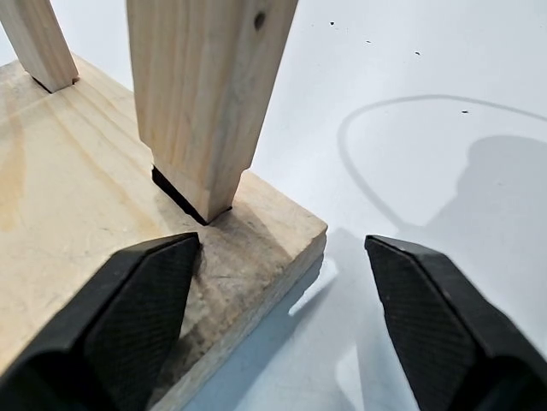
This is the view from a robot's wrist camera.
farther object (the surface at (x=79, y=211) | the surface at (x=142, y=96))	the surface at (x=79, y=211)
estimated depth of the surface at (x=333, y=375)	10 cm
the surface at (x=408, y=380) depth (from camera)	7 cm
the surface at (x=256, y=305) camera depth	9 cm
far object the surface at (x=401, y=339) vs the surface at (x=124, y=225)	the surface at (x=124, y=225)
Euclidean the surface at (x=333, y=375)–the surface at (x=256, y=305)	4 cm
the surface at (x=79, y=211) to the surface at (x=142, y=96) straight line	6 cm
